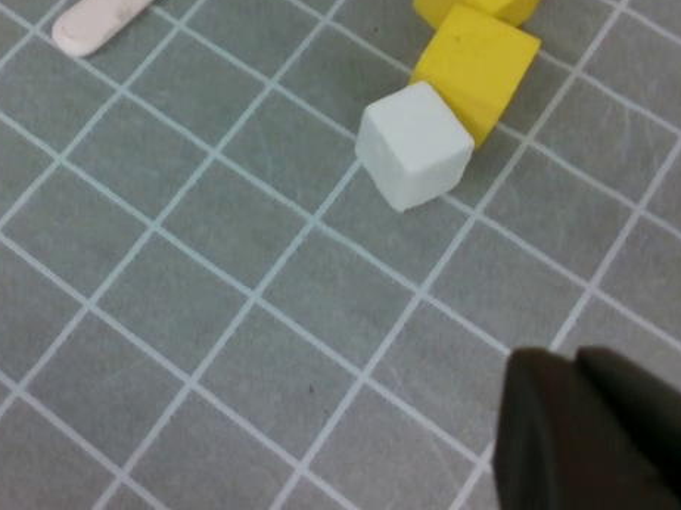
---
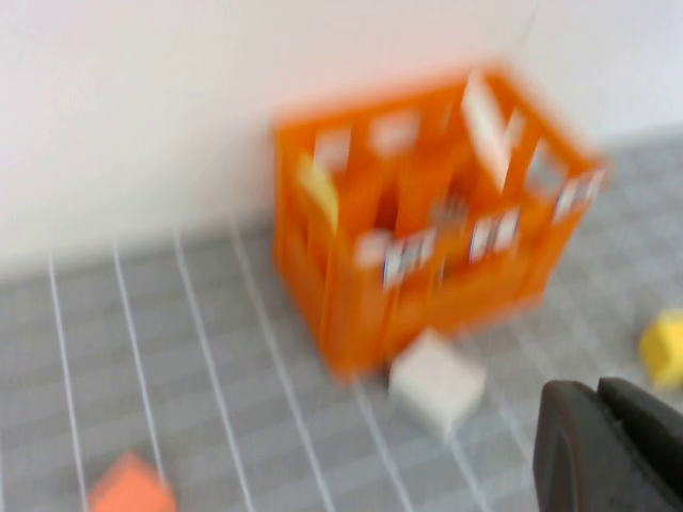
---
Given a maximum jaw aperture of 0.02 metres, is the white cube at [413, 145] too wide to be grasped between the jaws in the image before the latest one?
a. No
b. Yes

b

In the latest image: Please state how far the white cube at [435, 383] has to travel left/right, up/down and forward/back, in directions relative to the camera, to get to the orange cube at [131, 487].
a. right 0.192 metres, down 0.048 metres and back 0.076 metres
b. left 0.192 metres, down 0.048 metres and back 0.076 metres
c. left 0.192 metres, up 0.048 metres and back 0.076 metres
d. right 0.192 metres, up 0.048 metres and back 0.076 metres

b

